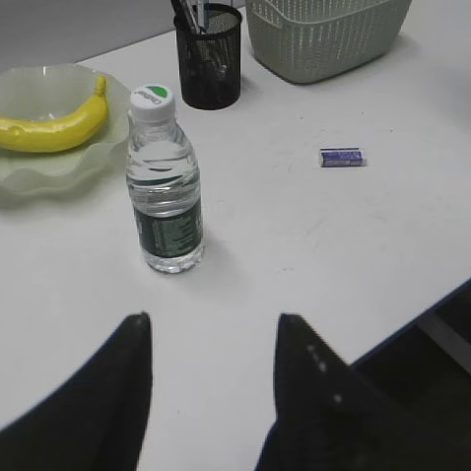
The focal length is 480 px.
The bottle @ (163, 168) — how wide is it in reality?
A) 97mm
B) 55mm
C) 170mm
B) 55mm
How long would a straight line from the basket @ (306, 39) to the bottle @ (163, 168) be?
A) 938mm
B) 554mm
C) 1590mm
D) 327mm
D) 327mm
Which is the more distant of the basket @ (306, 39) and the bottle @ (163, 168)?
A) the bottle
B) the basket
B) the basket
